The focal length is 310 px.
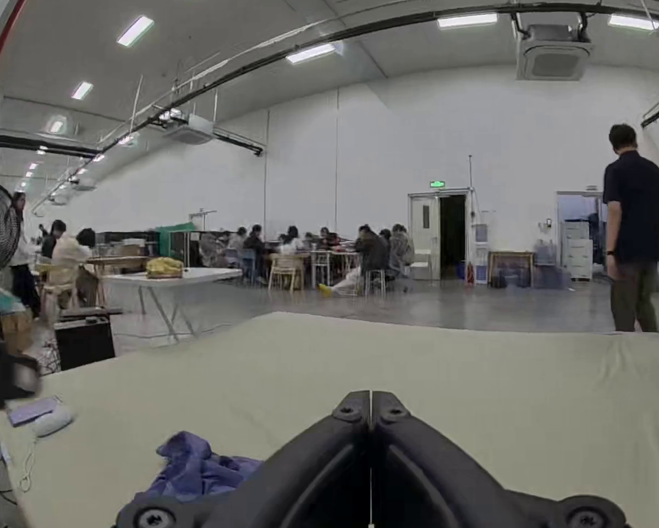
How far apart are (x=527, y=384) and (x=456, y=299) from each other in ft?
14.60

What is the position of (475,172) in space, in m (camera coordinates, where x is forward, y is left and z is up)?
(6.338, -3.270, 2.095)

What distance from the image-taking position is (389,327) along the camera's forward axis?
1.41m

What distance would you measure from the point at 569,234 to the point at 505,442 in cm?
735.3

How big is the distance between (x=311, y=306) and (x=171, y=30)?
6139mm

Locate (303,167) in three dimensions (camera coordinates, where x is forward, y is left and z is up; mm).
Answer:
(8527, 772, 2694)

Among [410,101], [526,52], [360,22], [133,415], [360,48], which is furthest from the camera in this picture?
[410,101]

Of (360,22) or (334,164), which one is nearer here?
(360,22)

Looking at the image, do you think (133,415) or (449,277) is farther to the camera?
(449,277)

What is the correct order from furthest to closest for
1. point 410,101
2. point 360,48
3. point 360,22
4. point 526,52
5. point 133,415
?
point 410,101, point 360,48, point 360,22, point 526,52, point 133,415

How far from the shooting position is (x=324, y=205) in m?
8.28

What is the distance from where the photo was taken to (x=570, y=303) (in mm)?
3989

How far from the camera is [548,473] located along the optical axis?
1.165ft

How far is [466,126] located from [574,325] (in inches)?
205.92

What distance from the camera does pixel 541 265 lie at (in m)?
5.35

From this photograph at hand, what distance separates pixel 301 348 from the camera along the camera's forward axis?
3.753ft

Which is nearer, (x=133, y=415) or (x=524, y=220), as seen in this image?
(x=133, y=415)

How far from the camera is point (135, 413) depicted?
1.991 ft

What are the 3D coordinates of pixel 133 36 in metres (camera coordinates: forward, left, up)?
(4.570, 4.278, 4.607)

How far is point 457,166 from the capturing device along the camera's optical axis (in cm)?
652.9

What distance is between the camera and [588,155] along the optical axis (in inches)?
196.35

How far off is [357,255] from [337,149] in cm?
398.5

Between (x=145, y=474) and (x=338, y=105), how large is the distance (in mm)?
8838
